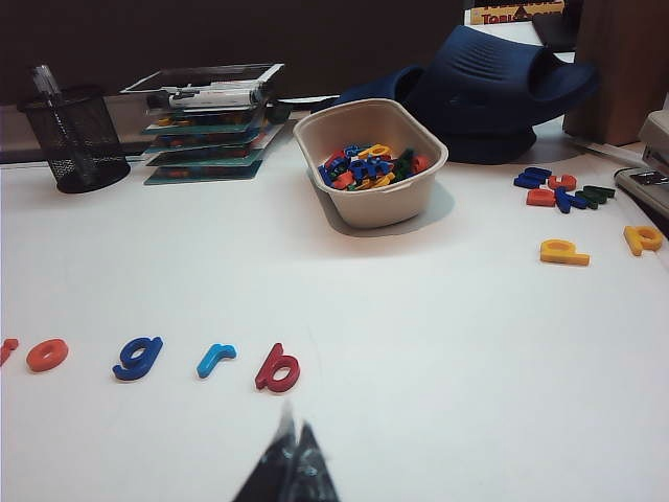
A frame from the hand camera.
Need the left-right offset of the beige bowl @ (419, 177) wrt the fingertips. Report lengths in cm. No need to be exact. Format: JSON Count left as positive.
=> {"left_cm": -7}
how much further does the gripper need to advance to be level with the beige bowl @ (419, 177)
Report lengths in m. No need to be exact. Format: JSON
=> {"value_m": 0.29}
